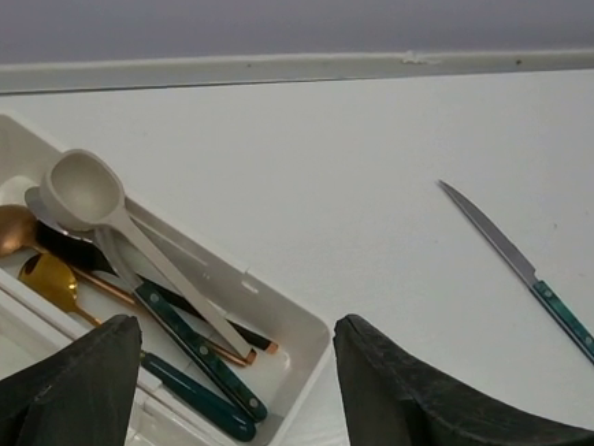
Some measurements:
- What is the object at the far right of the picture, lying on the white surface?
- A knife with a green handle
- What's the distance from my viewpoint to the gold spoon seen at (51, 283)?
- Approx. 32.9 centimeters.
- Which is further into the scene, the surface at (314, 334) or the surface at (345, 216)?
- The surface at (345, 216).
- Estimate the distance between the camera and the cream spoon seen at (80, 186).
- Approx. 31.2 centimeters.
- If you measured from the camera, would the surface at (379, 38) or the surface at (215, 234) be closer?
- The surface at (215, 234).
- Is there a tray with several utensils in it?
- Yes, a white tray holds several utensils.
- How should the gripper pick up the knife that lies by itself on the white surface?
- Grasp it by its green handle and keep clear of the blade.
